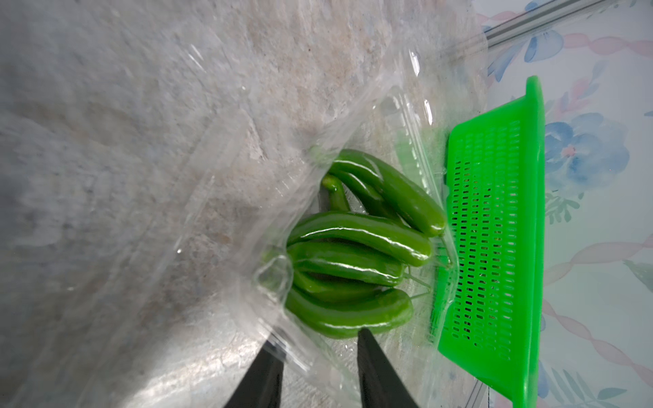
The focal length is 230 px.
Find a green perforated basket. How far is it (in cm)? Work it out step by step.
Position in the image: (494, 230)
Opposite edges: (487, 384), (499, 107)
Size in pixels = √((499 − 487)² + (384 − 107)²) = 277 px
Real size ≈ 29.4 cm
Depth = focal length × real size / size in pixels = 230 × 29.4 / 277 = 24.4 cm
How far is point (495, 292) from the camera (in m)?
0.24
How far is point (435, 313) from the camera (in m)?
0.30
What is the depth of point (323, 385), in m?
0.16
